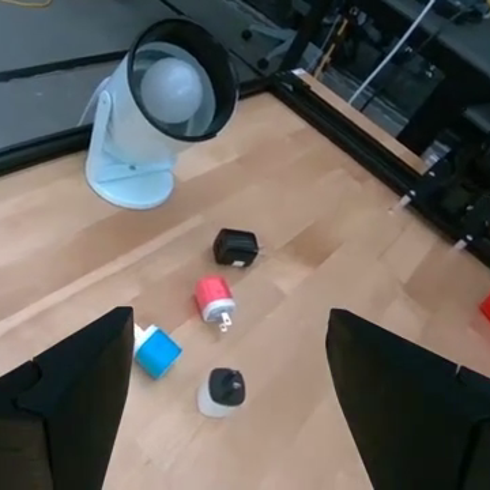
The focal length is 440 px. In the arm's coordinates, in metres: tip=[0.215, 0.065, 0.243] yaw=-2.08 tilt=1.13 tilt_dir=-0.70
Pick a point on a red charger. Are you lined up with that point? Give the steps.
Red charger: at (215, 301)
Spot straight below the gripper: below the image
Gap right in the image ≈ 0.106 m
Gap up in the image ≈ 0.188 m
Image right, in the arm's axes = (cos(yaw), sin(yaw)) = (cos(-2.08), sin(-2.08)) = (-0.487, -0.873)
Image up, in the arm's axes = (-sin(yaw), cos(yaw)) = (0.873, -0.487)
Move = gap right × image right + gap up × image up = 0.106 × (-0.487, -0.873) + 0.188 × (0.873, -0.487) = (0.113, -0.184) m
New position = tip + move = (0.215, 0.065) + (0.113, -0.184) = (0.328, -0.119) m
Distance to move = √(0.113² + (-0.184)²) = 0.216 m
Lined up (within 0.02 m)? 0.216 ≥ 0.02, so no
